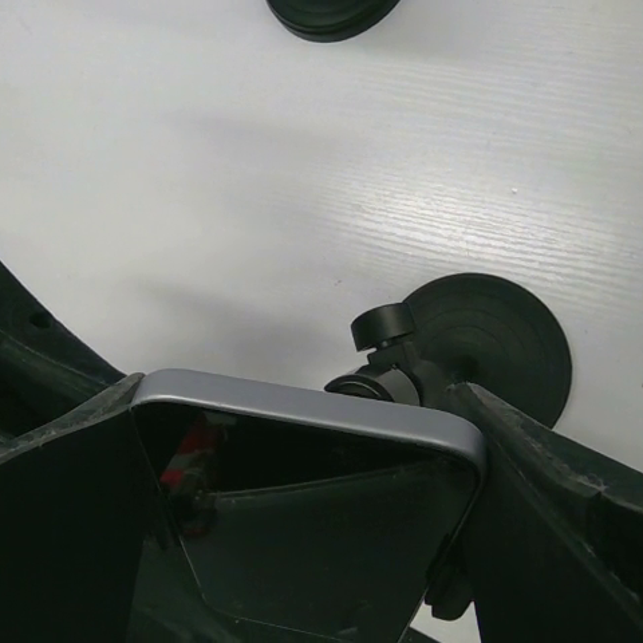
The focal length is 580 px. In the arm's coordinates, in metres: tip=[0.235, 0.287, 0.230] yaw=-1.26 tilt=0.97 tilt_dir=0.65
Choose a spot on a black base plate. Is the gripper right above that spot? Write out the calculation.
Black base plate: pixel (492, 334)
Going straight down, the gripper lands at: (306, 389)
Offset right in the image ≈ 0.016 m
Offset up in the image ≈ 0.015 m
Image right, in the arm's axes = (cos(yaw), sin(yaw)) = (cos(-1.26), sin(-1.26)) = (0.306, -0.952)
Image up, in the arm's axes = (-sin(yaw), cos(yaw)) = (0.952, 0.306)
Move = offset right · image right + offset up · image up = 0.016 · (0.306, -0.952) + 0.015 · (0.952, 0.306) = (0.019, -0.011) m
Goal = tip + move = (0.235, 0.287) + (0.019, -0.011) = (0.254, 0.276) m
Distance to move = √(0.019² + (-0.011)²) = 0.022 m
Lined up (within 0.02 m)? 0.022 ≥ 0.02, so no
